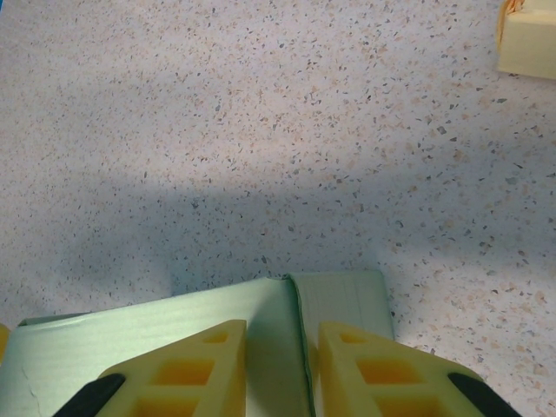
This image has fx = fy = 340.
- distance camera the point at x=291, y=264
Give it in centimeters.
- about 20.4 centimeters
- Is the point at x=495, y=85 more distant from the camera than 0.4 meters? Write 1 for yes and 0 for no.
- 0
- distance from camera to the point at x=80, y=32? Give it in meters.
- about 0.367 meters
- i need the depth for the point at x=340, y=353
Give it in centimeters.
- about 7.1 centimeters
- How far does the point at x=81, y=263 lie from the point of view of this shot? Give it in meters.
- about 0.312 meters
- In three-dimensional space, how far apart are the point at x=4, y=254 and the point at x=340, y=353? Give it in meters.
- about 0.458 meters
